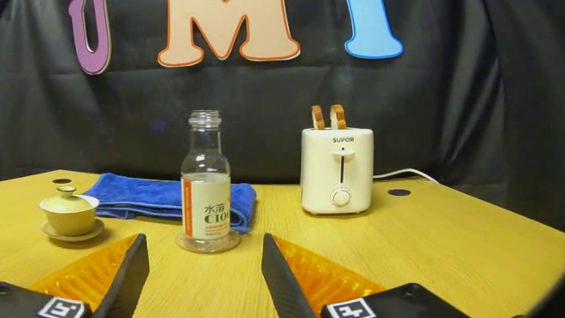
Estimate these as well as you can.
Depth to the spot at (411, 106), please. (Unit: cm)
about 67.4 cm
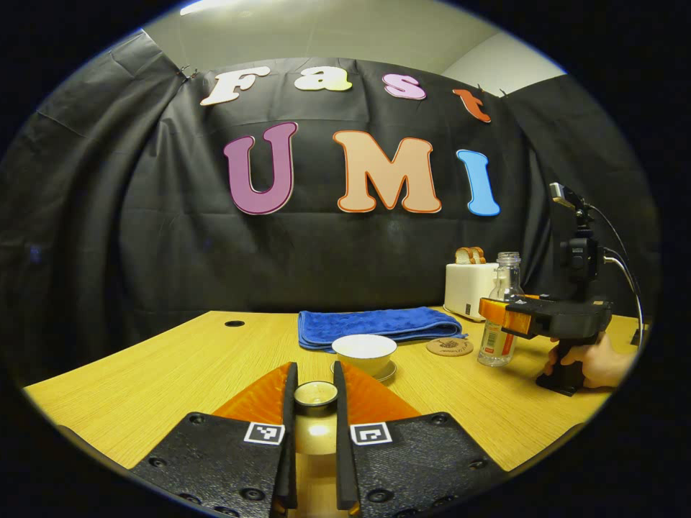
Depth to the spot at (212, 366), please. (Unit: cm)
about 27.3 cm
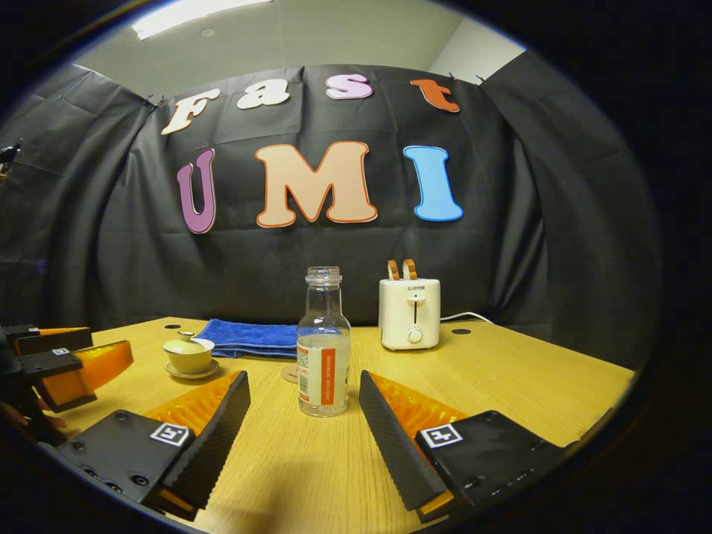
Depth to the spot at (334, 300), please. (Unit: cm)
about 25.7 cm
